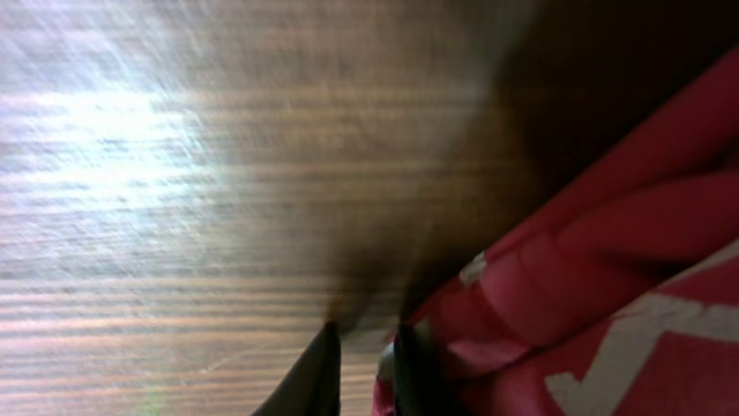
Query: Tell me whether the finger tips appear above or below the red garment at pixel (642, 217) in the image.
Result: Below.
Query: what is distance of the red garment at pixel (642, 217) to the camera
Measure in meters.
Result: 0.05 m.
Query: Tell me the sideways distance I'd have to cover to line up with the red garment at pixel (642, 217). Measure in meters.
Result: 0.04 m right.
